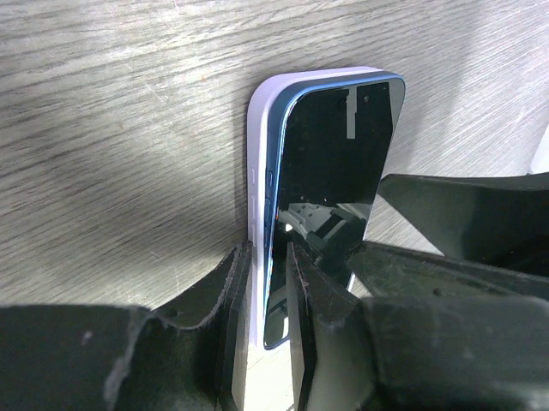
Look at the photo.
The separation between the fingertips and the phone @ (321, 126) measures 6 centimeters.
